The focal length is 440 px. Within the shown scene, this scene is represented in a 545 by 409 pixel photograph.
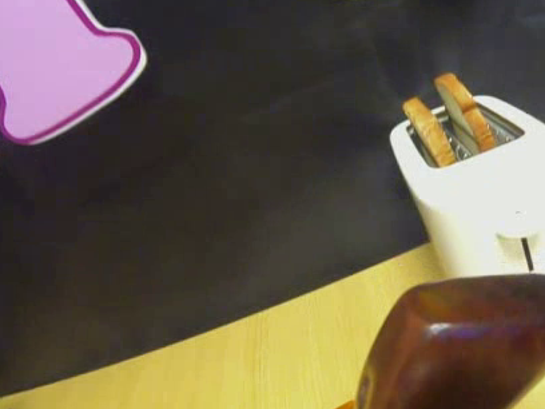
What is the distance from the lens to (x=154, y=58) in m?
0.330

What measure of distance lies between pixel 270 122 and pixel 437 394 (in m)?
0.354

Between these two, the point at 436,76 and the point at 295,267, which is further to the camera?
the point at 295,267

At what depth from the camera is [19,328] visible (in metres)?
0.480

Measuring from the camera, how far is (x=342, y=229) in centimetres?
46.5

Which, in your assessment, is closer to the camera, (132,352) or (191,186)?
(191,186)

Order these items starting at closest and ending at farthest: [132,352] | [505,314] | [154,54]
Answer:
[505,314] < [154,54] < [132,352]

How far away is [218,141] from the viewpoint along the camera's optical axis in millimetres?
391

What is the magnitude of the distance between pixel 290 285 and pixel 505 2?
1.398 feet

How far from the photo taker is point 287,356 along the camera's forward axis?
1.394 feet

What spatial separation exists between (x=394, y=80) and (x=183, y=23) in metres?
0.205

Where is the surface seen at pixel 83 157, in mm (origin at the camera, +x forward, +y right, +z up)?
(368, -177, 49)

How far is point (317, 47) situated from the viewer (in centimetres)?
35.4

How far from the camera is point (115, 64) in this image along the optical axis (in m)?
0.319

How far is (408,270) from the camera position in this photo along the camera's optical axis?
448 mm

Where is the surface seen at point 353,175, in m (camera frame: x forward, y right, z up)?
(0.433, 0.082, 0.034)

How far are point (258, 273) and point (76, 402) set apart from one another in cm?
37.2

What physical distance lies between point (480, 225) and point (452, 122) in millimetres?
149

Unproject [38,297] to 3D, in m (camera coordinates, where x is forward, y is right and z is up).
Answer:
(0.455, -0.292, -0.118)

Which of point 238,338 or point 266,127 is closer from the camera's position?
point 266,127

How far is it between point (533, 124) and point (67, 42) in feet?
1.249

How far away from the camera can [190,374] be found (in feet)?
1.550

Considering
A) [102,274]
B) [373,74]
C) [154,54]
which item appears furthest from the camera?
[102,274]
